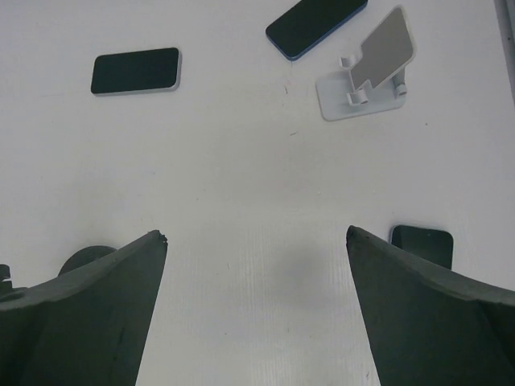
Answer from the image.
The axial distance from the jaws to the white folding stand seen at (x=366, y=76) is 10.4 inches.
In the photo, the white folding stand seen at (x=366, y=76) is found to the right of the gripper.
